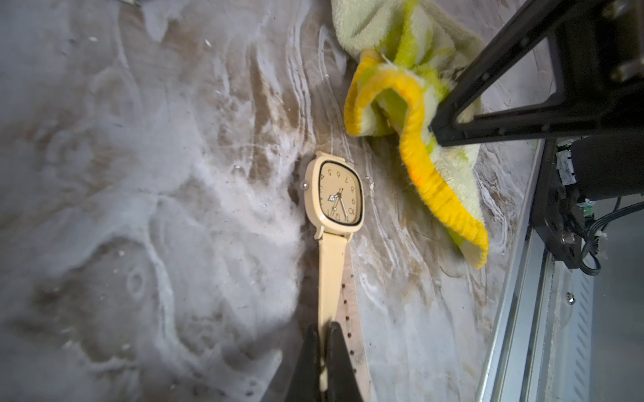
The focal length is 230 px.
Q: I wonder if the marble table at (139, 174) is further away from the camera than the point at (442, 42).
(1) No (2) Yes
A: 1
Q: Range to the point at (465, 376)?
(1) 13.6 cm (2) 7.9 cm
A: 1
Q: What's the z-distance of the point at (471, 230) from the camera?
(1) 8.7 cm (2) 13.0 cm
A: 2
Q: I'd like the distance from the camera to the point at (385, 55).
(1) 13.4 cm (2) 22.6 cm
A: 1
Q: The marble table at (139, 174) and the point at (442, 42): distance?
(1) 16.1 cm (2) 11.4 cm (3) 22.8 cm
A: 1
Q: Q: distance between the point at (56, 165) and the point at (385, 55)?
(1) 8.5 cm (2) 15.6 cm (3) 4.6 cm (4) 2.5 cm
A: 2
Q: depth check: the point at (97, 250) vs the point at (420, 387), which is farther
(1) the point at (420, 387) (2) the point at (97, 250)
A: 1
